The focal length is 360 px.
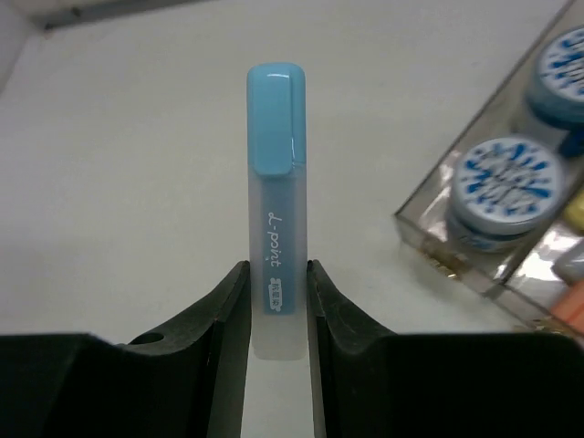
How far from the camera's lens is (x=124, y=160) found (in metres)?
0.46

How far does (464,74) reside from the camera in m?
0.34

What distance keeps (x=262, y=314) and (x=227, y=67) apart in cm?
39.4

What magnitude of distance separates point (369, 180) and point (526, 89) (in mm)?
138

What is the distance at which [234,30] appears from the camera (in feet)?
1.55

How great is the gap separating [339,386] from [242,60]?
461 mm

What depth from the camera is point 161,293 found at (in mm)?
373

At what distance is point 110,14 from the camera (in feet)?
1.95

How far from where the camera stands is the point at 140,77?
0.51 metres

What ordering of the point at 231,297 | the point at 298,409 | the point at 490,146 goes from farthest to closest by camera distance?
the point at 298,409 > the point at 490,146 > the point at 231,297

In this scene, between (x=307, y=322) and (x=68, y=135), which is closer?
(x=307, y=322)

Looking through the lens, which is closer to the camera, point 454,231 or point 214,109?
point 454,231

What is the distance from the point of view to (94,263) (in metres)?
0.42

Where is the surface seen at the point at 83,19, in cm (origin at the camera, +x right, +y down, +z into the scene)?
(-36.3, -34.9, 61.5)

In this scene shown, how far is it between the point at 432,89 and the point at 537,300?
208 millimetres

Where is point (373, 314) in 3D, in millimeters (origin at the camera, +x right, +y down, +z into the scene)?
(66, 76, 296)

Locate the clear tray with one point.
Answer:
[438, 247]

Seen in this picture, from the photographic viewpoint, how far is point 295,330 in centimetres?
14.5
